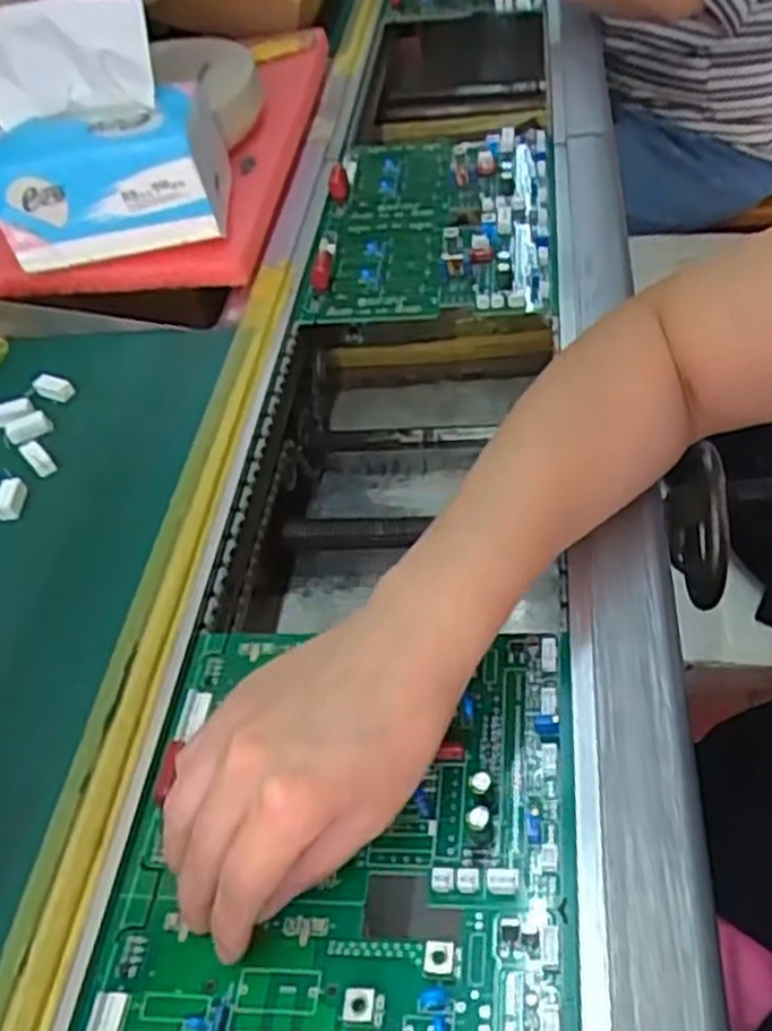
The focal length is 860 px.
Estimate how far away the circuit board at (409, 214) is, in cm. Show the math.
Edges: (318, 227), (553, 226)
Real span ~ 17.6 cm
Span in pixels = sqrt((553 - 318)**2 + (227 - 226)**2) = 235 px
Depth = focal length * real span / span in pixels = 860 * 17.6 / 235 = 64.4 cm
